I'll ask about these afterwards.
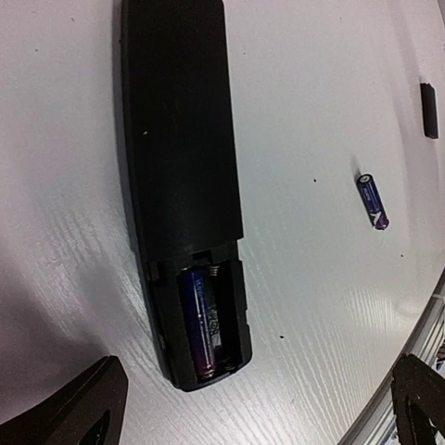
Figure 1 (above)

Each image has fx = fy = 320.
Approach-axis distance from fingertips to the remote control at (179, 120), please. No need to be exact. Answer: 0.04 m
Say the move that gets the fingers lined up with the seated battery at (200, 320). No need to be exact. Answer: Left by 0.02 m and up by 0.01 m
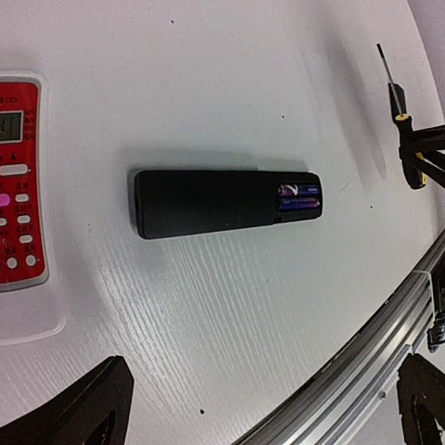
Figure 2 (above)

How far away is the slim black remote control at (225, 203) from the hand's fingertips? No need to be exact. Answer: 0.12 m
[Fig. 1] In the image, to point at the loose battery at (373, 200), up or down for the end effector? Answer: Up
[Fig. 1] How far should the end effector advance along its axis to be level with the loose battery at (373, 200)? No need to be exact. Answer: 0.12 m
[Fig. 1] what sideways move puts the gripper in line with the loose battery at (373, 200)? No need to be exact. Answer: Right by 0.07 m
